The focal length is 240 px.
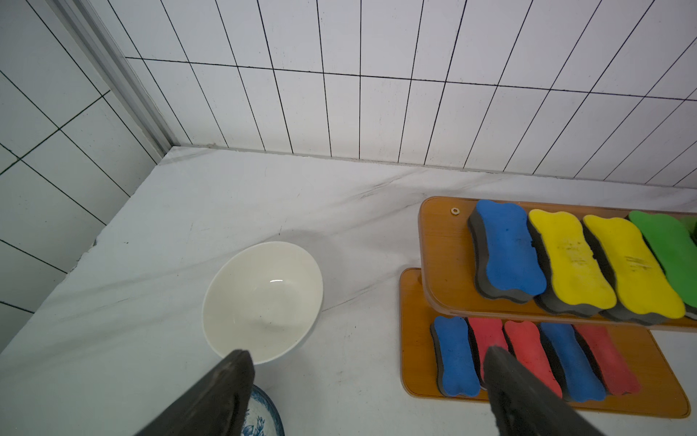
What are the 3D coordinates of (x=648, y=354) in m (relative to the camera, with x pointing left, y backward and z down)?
(-0.320, -0.271, 0.141)

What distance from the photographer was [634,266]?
159 mm

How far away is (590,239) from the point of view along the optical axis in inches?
6.92

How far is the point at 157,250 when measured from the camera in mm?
340

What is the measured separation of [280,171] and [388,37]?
0.257 m

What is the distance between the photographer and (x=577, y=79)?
34.9 centimetres

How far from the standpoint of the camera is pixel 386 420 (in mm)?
241

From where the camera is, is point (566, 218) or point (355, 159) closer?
point (566, 218)

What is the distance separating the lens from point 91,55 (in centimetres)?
36.4

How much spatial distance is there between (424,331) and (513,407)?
0.757ft

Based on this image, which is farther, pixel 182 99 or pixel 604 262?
pixel 182 99

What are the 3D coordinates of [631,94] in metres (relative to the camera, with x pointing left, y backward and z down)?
(-0.395, -0.356, -0.172)

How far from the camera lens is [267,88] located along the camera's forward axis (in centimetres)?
39.8

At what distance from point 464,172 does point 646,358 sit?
30.8 centimetres

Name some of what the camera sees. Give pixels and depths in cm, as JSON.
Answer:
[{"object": "blue-patterned dish", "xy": [264, 415], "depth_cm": 22.0}, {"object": "blue eraser", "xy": [509, 249], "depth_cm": 16.5}, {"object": "white bowl", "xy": [264, 298], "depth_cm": 29.7}]

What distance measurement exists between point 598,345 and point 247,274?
0.383m

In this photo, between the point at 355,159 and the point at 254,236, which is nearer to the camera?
the point at 254,236

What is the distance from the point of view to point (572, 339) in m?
0.256
